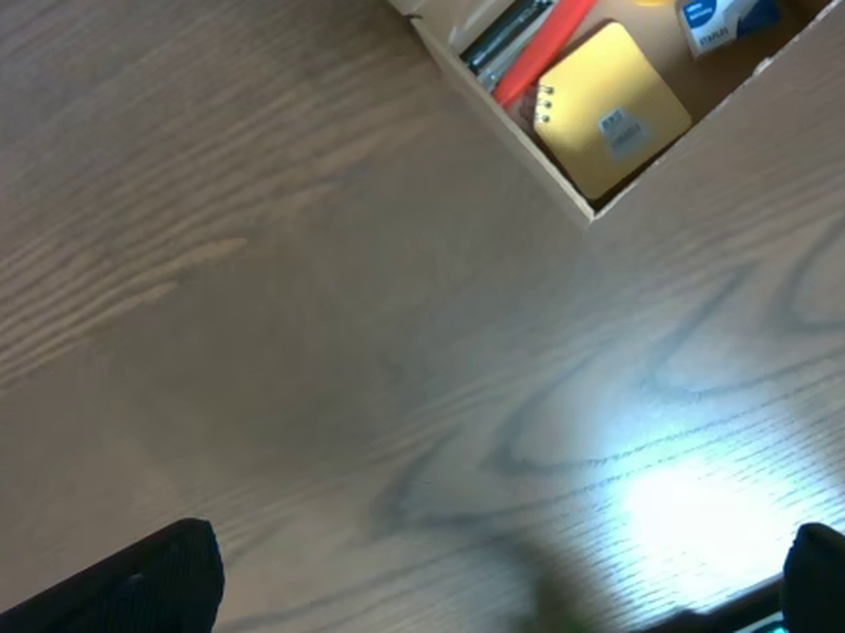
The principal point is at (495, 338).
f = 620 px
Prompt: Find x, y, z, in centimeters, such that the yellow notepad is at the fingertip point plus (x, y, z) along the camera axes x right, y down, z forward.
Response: (7.1, -16.9, 27.9)

